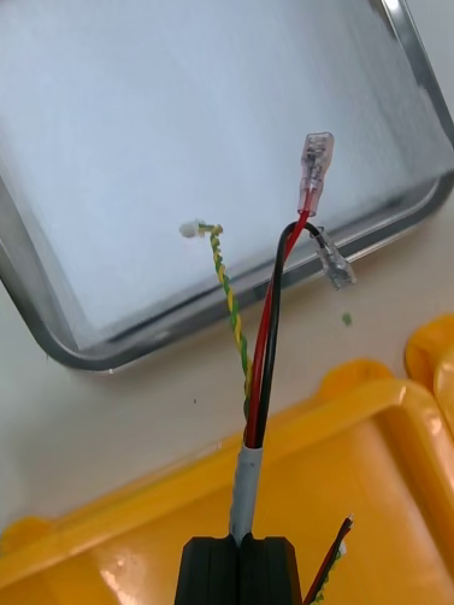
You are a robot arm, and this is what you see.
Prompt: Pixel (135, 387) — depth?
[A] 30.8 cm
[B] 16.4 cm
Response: A

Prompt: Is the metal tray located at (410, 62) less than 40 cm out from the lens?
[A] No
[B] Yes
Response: B

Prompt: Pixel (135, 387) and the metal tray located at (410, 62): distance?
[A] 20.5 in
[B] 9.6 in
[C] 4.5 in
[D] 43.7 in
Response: B

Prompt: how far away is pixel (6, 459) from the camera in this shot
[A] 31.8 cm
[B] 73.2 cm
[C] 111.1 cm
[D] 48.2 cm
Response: A

